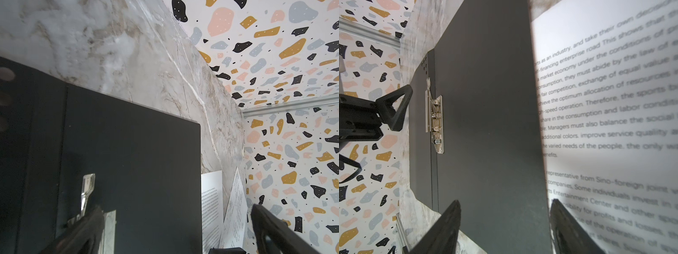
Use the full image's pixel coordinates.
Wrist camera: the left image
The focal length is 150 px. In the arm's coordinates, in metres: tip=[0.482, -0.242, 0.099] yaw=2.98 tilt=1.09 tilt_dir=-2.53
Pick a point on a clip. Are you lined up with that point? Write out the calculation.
Clip: at (87, 193)
Going straight down, the gripper lands at: (105, 199)
Gap right in the image: about -0.016 m
Gap up in the image: about 0.007 m
Image right, in the arm's axes = (cos(yaw), sin(yaw)) = (cos(2.98), sin(2.98)) = (-0.987, 0.161)
Image up, in the arm's axes = (-sin(yaw), cos(yaw)) = (-0.161, -0.987)
Move = gap right * image right + gap up * image up = -0.016 * (-0.987, 0.161) + 0.007 * (-0.161, -0.987) = (0.015, -0.009) m
New position = tip + move = (0.482, -0.242) + (0.015, -0.009) = (0.497, -0.251) m
Length of the move = sqrt(0.015^2 + (-0.009)^2) = 0.017 m
Lined up (within 0.02 m)? 0.017 < 0.02, so yes
